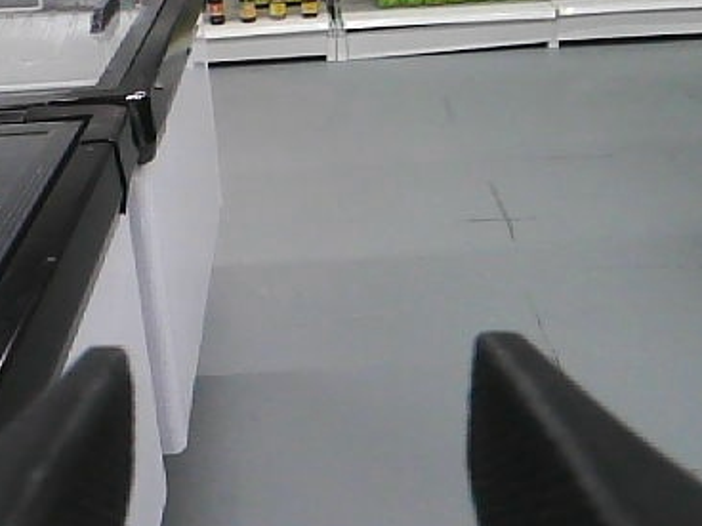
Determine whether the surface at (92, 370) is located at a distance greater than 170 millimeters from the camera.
nope

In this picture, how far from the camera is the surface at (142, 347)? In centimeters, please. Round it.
108 centimeters

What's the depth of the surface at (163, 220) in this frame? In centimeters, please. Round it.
115 centimeters

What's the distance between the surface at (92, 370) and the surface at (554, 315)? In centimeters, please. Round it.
209 centimeters

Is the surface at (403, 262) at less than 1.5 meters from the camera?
nope

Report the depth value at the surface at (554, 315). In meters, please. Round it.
2.14 meters

